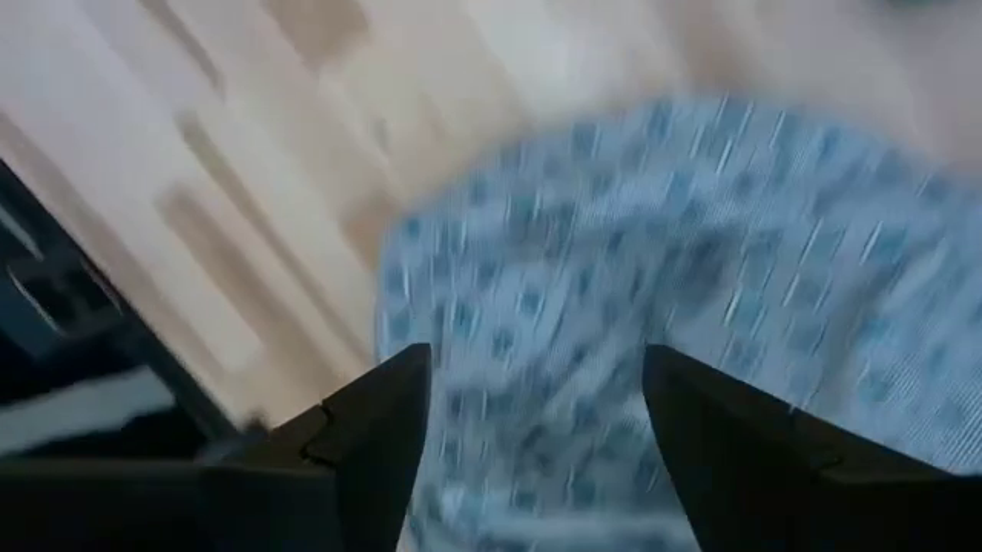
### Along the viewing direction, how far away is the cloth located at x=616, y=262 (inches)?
10.7

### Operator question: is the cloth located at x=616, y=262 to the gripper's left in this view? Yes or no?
no

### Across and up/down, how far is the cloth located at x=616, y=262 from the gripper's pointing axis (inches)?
right by 2.2, down by 1.3

